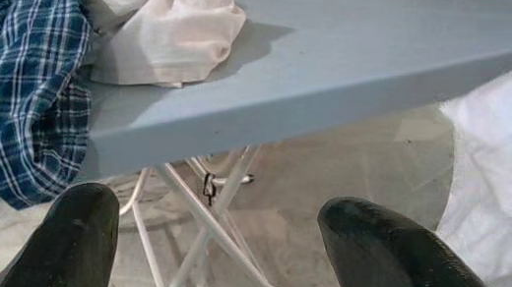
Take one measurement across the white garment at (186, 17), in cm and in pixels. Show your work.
Physical size ≈ 14.3 cm
Edges: (92, 17), (244, 17)
Apparent size = 244 - 92 = 152 px
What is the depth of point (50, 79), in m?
0.274
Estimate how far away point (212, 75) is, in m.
0.363
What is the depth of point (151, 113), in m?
0.315
